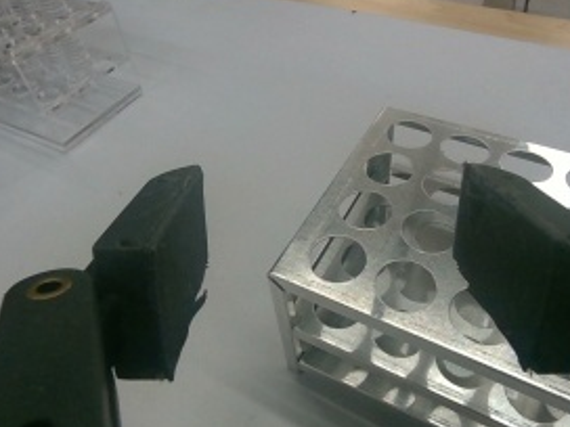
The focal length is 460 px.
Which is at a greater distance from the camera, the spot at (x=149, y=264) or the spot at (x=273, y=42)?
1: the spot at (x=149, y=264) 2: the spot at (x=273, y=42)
2
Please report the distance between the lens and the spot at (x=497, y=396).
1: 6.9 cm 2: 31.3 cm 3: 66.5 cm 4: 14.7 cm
4
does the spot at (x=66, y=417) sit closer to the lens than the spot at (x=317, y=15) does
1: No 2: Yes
2
